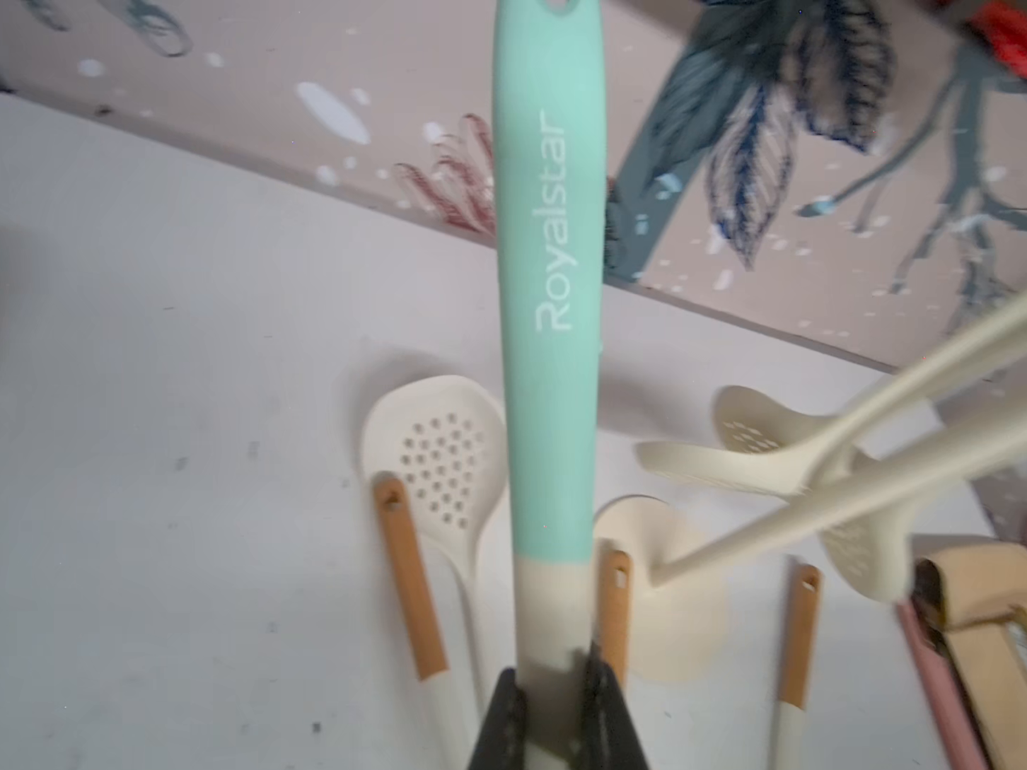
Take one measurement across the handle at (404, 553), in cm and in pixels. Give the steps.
Actual span ~ 11.7 cm
Endpoints: (386, 479), (434, 674)
Span in pixels = sqrt((434 - 386)**2 + (674 - 479)**2) = 201 px
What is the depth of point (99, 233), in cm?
35.2
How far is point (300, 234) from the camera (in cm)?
42.2
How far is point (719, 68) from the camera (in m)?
0.440
